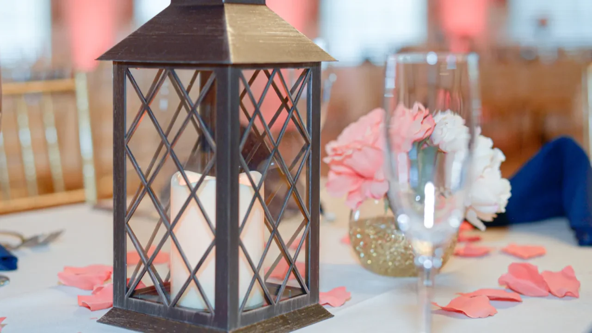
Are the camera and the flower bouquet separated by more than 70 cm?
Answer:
Yes.
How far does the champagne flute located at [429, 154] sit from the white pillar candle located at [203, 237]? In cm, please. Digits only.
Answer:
17.6
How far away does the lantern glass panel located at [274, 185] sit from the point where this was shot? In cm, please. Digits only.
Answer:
77.9
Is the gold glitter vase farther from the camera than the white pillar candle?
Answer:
Yes.
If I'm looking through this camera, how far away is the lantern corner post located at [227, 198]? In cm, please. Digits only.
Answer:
71.4
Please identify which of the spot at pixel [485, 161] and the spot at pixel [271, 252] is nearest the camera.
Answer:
spot at pixel [271, 252]
